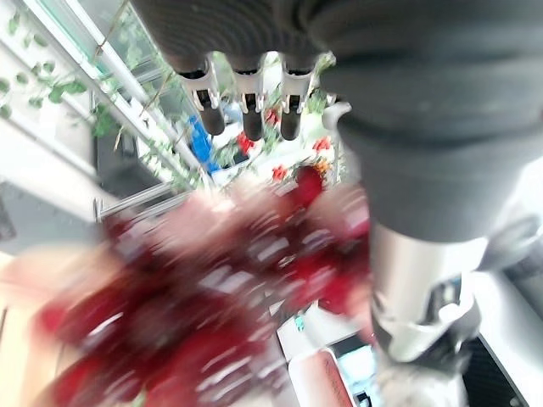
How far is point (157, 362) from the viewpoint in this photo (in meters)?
0.10

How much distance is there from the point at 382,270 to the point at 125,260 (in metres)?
0.10

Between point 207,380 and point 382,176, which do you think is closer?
point 382,176

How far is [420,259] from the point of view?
67mm

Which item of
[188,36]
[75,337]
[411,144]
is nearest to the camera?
[411,144]

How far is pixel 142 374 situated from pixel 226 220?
65mm

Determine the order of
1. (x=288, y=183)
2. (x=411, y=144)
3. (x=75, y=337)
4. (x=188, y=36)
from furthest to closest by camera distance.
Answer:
(x=288, y=183), (x=75, y=337), (x=188, y=36), (x=411, y=144)

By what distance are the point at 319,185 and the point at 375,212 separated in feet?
0.22

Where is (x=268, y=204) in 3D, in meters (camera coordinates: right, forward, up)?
(-0.004, 0.125, 0.007)

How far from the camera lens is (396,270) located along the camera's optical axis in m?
0.07

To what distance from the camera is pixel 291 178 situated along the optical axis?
13.6 cm

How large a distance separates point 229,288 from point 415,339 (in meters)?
0.07

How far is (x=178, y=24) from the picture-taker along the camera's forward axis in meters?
0.07

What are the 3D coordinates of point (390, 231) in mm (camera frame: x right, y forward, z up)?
(29, 67, -3)

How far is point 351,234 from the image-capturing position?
0.401 feet

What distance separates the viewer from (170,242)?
0.362ft

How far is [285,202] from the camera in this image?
0.418 ft

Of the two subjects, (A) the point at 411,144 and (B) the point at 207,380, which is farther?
(B) the point at 207,380

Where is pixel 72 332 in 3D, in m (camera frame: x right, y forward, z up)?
(-0.073, 0.095, -0.041)

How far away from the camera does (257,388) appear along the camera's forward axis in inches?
4.12

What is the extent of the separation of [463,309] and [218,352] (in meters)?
0.08

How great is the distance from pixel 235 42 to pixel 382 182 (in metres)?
0.05

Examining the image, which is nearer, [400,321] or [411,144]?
[411,144]
